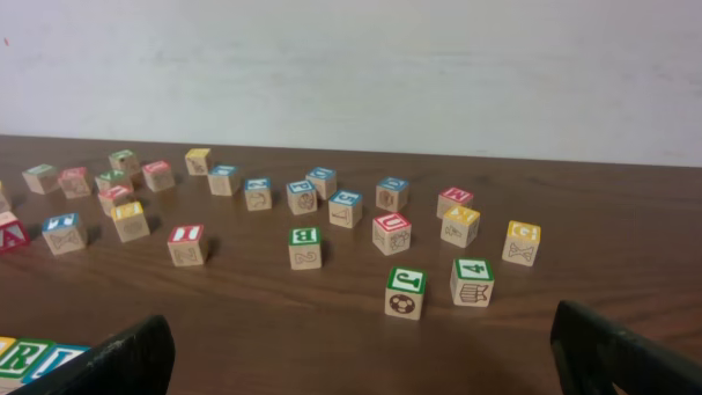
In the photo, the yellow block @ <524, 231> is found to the right of the gripper.
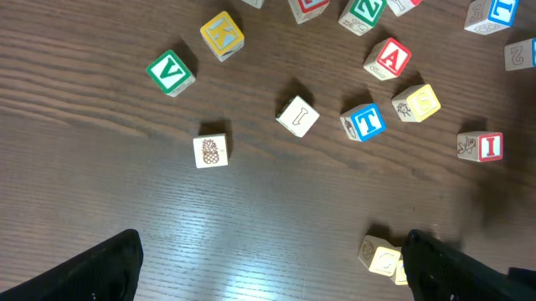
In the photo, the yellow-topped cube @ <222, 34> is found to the left of the gripper.
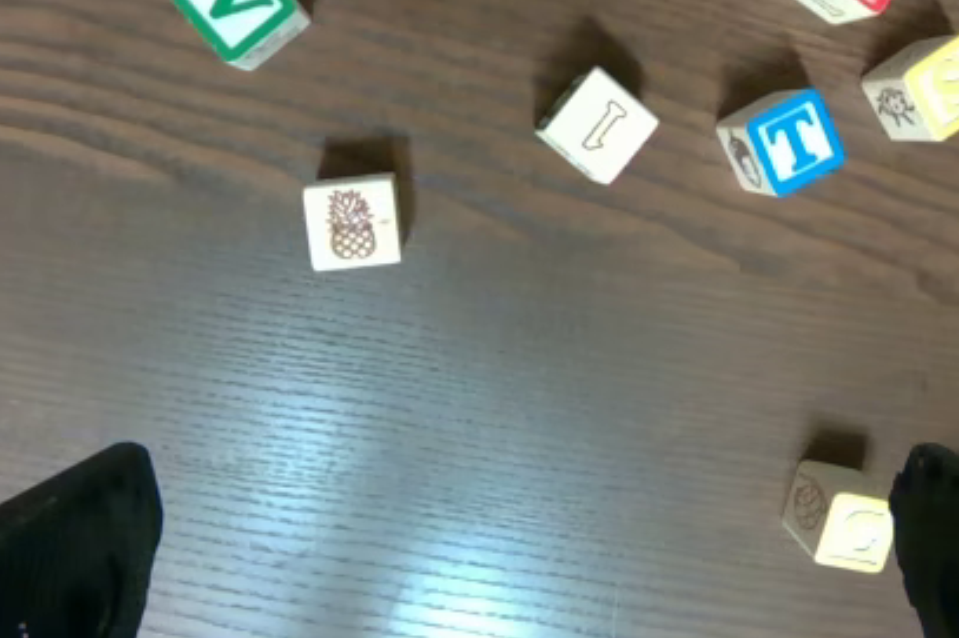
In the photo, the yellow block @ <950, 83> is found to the right of the gripper.
